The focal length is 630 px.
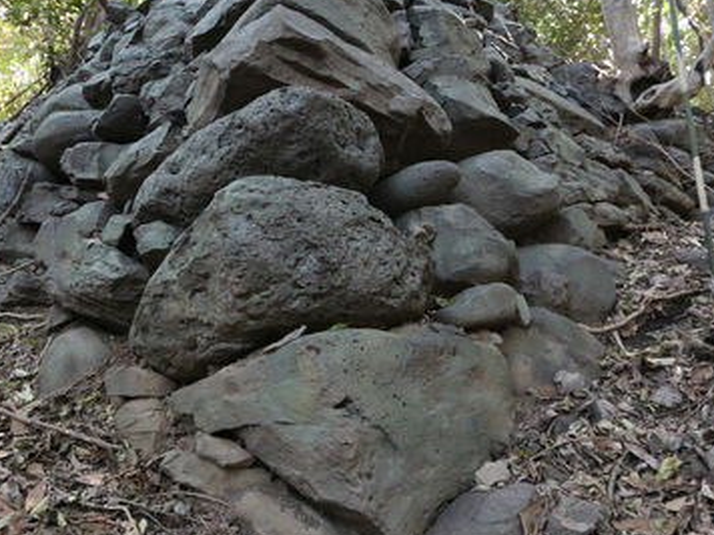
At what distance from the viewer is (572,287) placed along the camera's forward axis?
270cm

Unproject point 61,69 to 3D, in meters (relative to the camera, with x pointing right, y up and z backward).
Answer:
(-2.36, 1.58, -4.64)

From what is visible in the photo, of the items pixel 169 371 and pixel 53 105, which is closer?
pixel 169 371

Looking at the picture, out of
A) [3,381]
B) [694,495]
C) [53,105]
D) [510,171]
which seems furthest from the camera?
[53,105]

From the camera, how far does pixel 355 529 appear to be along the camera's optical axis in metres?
1.85

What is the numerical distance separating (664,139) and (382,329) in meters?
2.76

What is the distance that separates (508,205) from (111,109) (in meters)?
2.00

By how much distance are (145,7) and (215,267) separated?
9.57 ft

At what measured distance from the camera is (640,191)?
3.51 metres

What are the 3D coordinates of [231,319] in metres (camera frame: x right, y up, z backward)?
(-0.42, -0.17, -2.05)

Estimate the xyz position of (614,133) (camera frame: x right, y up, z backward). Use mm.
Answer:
(1595, 855, -4029)

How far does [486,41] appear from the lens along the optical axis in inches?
167

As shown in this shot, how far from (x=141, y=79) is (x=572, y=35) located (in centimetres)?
486

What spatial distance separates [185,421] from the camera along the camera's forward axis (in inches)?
82.1

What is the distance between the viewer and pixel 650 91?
4.06m

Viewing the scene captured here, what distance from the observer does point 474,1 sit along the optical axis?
15.1 feet

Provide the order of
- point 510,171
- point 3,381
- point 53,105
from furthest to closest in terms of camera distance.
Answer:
point 53,105, point 510,171, point 3,381

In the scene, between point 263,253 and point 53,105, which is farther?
point 53,105

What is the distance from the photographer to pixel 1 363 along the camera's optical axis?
241cm

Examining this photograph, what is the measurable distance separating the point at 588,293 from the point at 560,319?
9.7 inches

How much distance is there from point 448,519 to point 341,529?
0.30 meters

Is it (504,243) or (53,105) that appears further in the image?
(53,105)

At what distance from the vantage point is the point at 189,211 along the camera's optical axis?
239 cm
